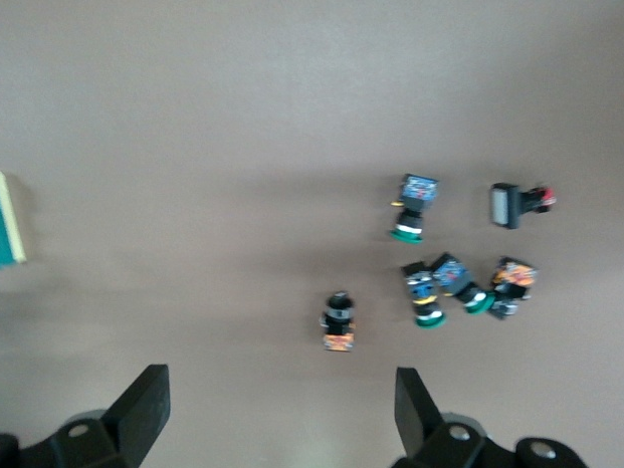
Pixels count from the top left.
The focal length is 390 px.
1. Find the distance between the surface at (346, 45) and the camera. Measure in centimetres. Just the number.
43.1
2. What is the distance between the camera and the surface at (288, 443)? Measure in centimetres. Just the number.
59.4
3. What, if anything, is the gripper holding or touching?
Nothing
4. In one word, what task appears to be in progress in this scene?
Sorting
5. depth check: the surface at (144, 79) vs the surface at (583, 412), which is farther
surface at (583, 412)
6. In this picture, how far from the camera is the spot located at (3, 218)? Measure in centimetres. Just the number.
49.8
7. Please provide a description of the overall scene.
Several small, dark objects with colorful printed panels, some with green or red ends, lie scattered on a plain, light grey surface. Two black gripper fingers extend into view from the bottom edge. Part of a teal and pale yellow object is visible at the left edge.
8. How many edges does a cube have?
Twelve edges
